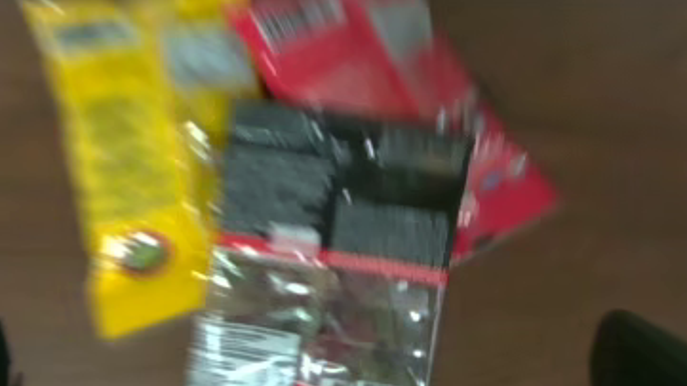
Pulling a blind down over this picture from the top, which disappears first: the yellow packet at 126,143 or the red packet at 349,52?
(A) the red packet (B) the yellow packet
(A)
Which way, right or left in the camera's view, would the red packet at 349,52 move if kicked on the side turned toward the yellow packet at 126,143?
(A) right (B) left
(A)
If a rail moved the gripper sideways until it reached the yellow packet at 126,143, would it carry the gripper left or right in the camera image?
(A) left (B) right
(A)
